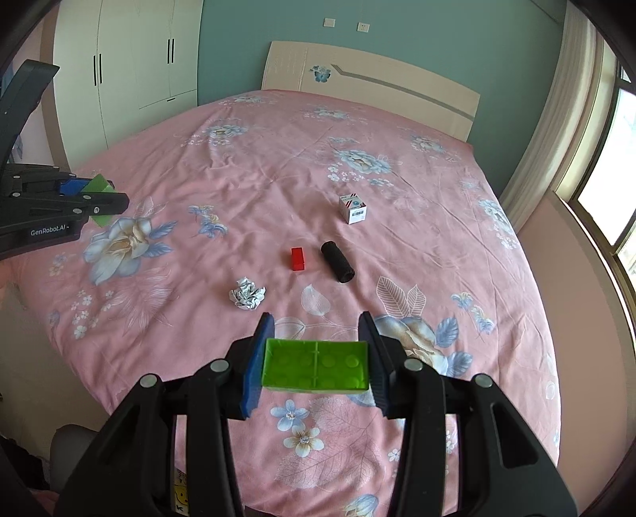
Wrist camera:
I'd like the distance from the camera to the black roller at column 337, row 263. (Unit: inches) I'd say 17.9 inches.
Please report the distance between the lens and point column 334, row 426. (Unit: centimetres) Point column 334, row 426 sits about 26.8 centimetres away.
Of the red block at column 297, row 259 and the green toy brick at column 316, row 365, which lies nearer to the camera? Looks like the green toy brick.
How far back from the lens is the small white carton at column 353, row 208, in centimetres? The depth is 53.5 centimetres.
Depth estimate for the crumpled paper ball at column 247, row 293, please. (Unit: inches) Depth: 14.3 inches.
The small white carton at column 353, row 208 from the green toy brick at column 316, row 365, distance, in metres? About 0.478 metres.
